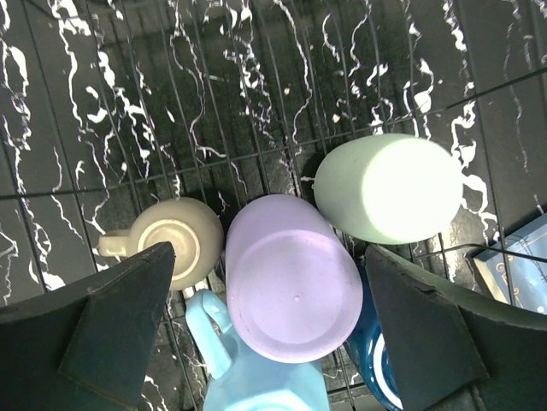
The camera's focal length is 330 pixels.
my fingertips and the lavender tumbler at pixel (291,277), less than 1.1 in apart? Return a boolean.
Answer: true
